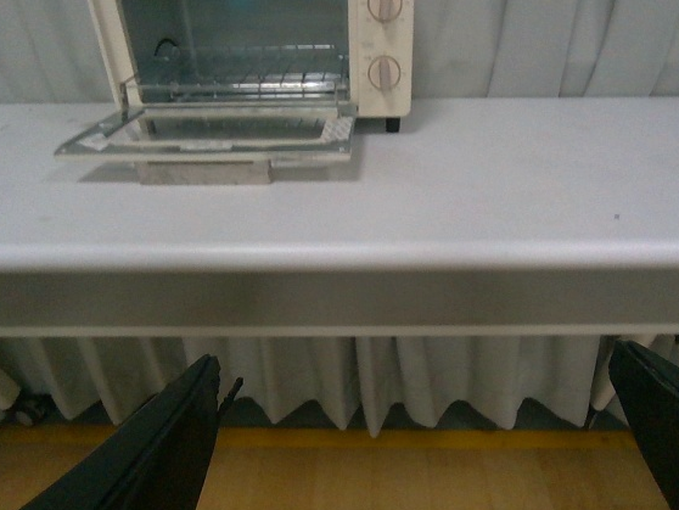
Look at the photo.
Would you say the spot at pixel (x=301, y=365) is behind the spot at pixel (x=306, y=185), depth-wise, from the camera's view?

yes

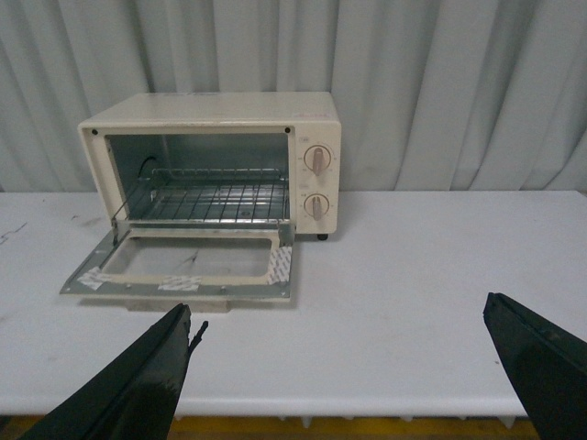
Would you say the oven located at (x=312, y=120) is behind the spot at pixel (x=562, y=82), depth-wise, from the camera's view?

no

